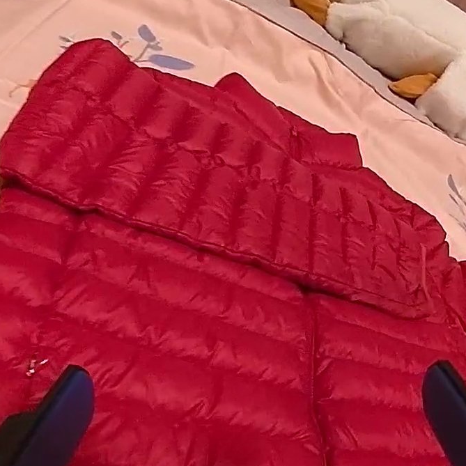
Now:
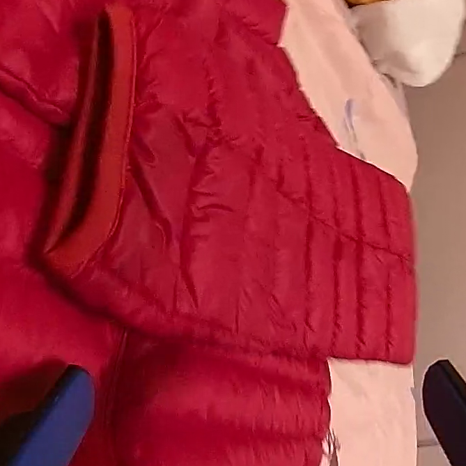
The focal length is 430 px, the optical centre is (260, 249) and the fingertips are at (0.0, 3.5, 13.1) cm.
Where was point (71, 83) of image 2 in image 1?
[244, 241]
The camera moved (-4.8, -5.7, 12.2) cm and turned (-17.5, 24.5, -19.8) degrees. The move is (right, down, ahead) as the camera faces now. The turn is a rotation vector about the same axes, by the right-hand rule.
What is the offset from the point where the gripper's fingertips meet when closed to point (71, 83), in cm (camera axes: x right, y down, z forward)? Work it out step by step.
Match in image 1: (244, 241)
Lens distortion: too large to triangulate
Depth ≈ 12.2 cm
Right of the camera ≈ -6.1 cm
Down from the camera ≈ -5.4 cm
Offset = (right, down, depth) - fingertips = (-6.1, -5.4, 12.2) - (0.0, 3.5, 13.1) = (-6.1, -8.9, -0.9) cm
Between the fingers? no
